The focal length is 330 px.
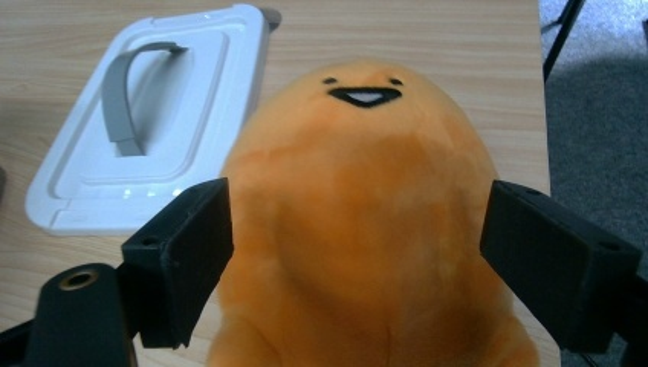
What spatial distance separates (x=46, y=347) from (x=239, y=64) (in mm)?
275

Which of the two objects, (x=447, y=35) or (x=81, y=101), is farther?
(x=81, y=101)

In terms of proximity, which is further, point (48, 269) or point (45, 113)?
point (45, 113)

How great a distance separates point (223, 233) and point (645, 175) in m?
1.067

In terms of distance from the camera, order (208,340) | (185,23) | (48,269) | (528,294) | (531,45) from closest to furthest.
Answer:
(528,294)
(208,340)
(48,269)
(531,45)
(185,23)

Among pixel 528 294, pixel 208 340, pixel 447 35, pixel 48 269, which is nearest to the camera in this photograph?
pixel 528 294

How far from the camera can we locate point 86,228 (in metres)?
0.235

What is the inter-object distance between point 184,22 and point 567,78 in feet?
3.517

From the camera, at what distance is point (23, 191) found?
0.274m

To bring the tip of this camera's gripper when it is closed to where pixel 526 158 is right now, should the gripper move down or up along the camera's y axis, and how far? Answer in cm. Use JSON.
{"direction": "up", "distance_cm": 2.2}

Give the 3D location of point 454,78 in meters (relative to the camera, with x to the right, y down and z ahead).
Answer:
(0.099, -0.079, 0.251)

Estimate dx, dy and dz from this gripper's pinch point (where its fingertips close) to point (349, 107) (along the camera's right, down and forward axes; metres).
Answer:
(0.000, -0.034, 0.007)

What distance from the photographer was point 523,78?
23.9 centimetres

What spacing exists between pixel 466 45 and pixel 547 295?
9.60 inches

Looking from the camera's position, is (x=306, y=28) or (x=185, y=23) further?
(x=185, y=23)

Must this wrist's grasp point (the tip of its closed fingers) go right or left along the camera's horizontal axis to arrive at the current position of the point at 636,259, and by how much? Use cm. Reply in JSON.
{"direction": "right", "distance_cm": 5.0}

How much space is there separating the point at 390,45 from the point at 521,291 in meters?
0.245

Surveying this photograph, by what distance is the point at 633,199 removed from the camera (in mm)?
774

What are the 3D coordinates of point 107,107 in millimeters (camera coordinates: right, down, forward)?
(-162, -57, 248)

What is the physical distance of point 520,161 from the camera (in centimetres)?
20.8

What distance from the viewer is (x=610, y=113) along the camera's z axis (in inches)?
34.91

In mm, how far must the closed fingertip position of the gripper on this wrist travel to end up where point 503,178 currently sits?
138

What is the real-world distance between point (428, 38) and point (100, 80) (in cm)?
30.5

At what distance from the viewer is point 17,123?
321 mm

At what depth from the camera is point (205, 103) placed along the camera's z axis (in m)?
0.273

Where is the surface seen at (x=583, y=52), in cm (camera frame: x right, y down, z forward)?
(78.8, -39.6, 100.1)

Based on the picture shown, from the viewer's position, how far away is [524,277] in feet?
0.267
